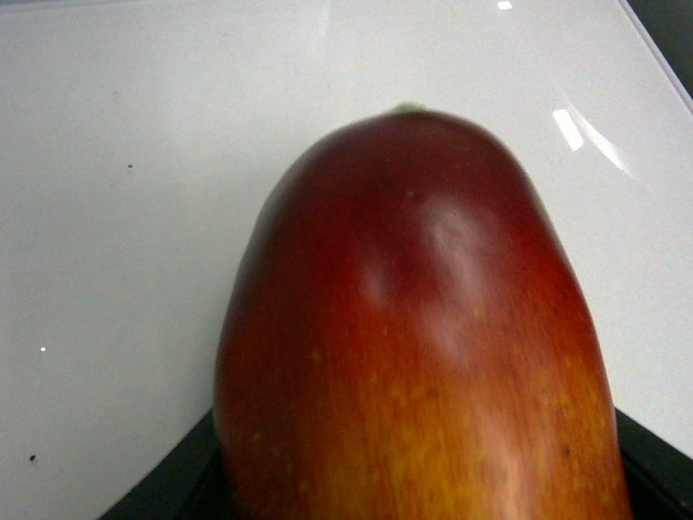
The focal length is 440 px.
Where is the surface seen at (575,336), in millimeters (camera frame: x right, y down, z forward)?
(33, 10, 66)

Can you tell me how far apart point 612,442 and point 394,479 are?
3.4 cm

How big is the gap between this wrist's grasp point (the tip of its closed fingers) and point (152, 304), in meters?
0.062

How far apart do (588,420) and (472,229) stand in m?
0.032

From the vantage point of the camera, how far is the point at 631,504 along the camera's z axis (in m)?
0.068

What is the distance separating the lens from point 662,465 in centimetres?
6.7

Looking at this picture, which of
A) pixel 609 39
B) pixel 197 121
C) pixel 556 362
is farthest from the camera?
pixel 609 39

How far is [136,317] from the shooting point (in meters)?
0.107

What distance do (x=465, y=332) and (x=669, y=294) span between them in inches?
4.40

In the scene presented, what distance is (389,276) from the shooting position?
62 millimetres

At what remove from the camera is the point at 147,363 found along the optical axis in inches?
4.07

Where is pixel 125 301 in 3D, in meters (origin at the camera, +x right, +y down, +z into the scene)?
(-0.058, 0.008, 0.108)

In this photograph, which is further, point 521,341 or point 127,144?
point 127,144

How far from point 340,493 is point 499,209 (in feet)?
0.154

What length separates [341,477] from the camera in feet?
0.184

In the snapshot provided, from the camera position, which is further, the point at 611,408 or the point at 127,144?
the point at 127,144

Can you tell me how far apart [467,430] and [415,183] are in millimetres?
37

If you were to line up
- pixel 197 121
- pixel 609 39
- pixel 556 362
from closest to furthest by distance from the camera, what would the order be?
1. pixel 556 362
2. pixel 197 121
3. pixel 609 39

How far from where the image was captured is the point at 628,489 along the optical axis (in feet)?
0.224

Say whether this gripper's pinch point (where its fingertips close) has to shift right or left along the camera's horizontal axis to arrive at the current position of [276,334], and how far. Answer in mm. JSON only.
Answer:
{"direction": "left", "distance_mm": 20}

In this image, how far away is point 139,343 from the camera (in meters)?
0.105

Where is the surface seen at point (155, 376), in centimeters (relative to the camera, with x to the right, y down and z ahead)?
(-4.8, 2.6, 10.2)

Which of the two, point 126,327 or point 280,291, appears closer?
point 280,291

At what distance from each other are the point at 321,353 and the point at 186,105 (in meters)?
0.107

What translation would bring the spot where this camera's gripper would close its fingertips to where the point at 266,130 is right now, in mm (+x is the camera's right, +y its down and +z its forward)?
(-36, -65, 33)

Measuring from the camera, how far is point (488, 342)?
0.197 feet

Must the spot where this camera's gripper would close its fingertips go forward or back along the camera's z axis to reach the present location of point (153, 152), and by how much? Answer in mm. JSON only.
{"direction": "forward", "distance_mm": 25}
